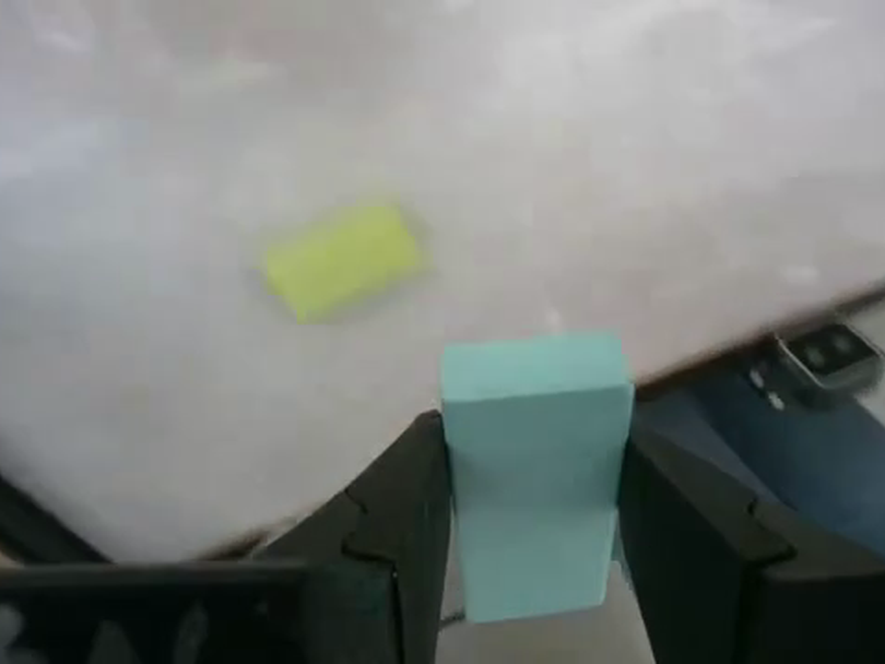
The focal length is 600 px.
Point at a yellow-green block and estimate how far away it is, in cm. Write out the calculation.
Position in the image: (345, 259)
Edge pixels: (272, 294), (416, 226)
Apparent size = sqrt((416 - 272)^2 + (294 - 226)^2) = 159 px
Real size ≈ 6.8 cm
Depth = focal length * real size / apparent size = 600 * 6.8 / 159 = 25.7 cm
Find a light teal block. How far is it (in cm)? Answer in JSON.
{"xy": [533, 399], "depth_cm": 8.9}
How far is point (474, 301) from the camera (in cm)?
29.9
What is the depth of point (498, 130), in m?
0.251
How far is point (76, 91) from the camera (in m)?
0.204
